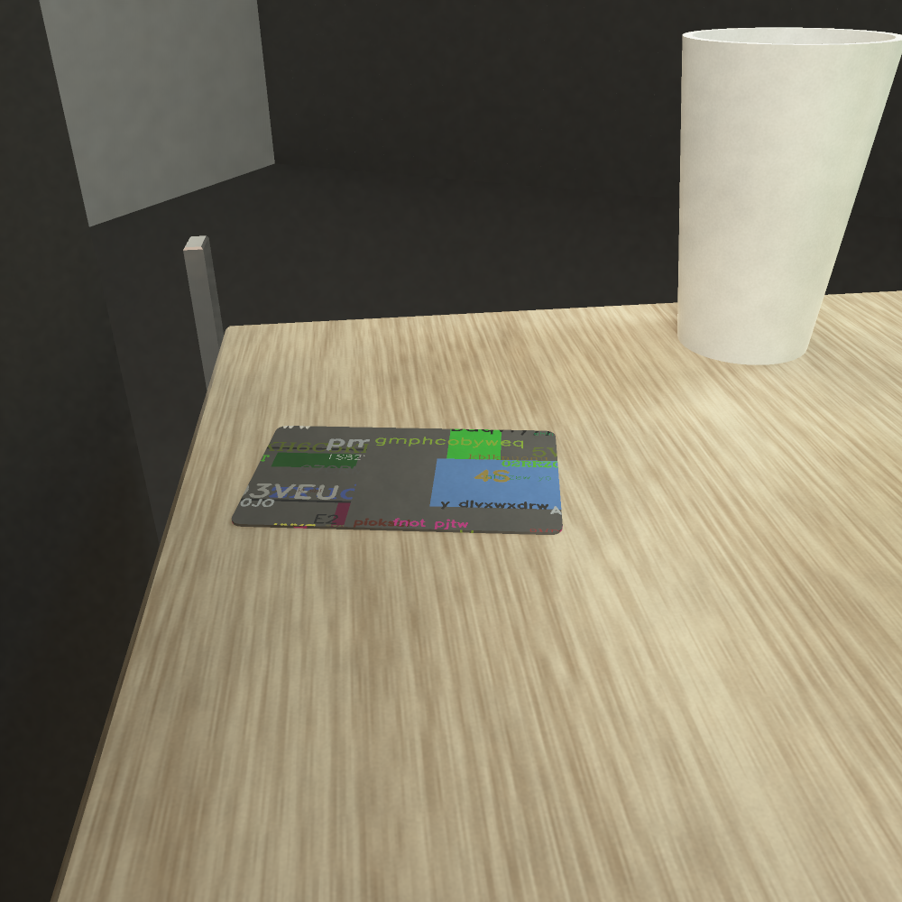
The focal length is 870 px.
need distance the card seen at 406,481 to the cup seen at 770,179
Roughly is fine. Write numbers in words. fifteen centimetres
need distance the spot at 739,731 to the spot at 482,474
Roughly is fine. Write numbers in words. ten centimetres
need distance the spot at 585,442 to the spot at 852,2
Roughly is fine. Write numbers in words. three hundred thirty-eight centimetres
need distance the spot at 268,73 to the spot at 165,409
Roughly is fine. Write numbers in words. two hundred sixty-six centimetres
Let me know the depth of the cup seen at 770,179. Roughly is fine. Write numbers in words. twenty-seven centimetres
How far does the camera sit from the card seen at 406,481? Roughly is fine. Write numbers in words. twenty-four centimetres
Looking at this photo, what's the depth of the spot at 268,73? Roughly is fine. Write numbers in words. four hundred centimetres
